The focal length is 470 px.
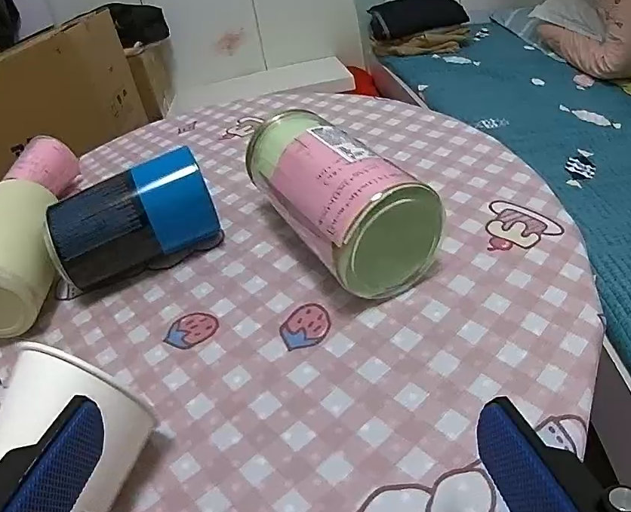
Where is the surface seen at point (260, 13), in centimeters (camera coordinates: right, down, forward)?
(-19.0, -88.9, 153.1)

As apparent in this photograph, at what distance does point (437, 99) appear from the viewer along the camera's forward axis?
44.02 inches

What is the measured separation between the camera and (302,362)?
229mm

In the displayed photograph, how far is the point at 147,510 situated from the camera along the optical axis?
0.174m

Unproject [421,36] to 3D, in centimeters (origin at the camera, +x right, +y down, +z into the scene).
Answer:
(35.4, -71.8, 138.3)

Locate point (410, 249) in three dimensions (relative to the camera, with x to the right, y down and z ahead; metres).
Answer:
(0.050, -0.003, 0.240)

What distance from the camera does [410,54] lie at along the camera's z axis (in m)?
1.412

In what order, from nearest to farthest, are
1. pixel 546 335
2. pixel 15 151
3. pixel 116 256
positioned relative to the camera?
1. pixel 546 335
2. pixel 116 256
3. pixel 15 151

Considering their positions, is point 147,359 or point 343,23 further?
point 343,23

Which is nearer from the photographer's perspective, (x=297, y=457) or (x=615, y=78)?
(x=297, y=457)

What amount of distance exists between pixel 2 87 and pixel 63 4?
731 mm

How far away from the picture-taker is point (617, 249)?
621 mm

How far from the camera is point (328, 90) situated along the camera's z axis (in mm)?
1430

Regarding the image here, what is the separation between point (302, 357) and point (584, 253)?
7.11 inches

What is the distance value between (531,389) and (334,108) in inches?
14.07

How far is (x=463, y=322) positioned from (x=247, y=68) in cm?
164.0

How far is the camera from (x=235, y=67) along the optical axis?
1639mm

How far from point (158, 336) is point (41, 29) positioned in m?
1.654

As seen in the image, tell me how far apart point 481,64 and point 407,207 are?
4.244ft

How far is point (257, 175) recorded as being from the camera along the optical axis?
303mm

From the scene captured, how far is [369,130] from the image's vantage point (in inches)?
16.34

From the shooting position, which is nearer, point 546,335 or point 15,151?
point 546,335

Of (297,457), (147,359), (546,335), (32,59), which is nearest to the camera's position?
(297,457)
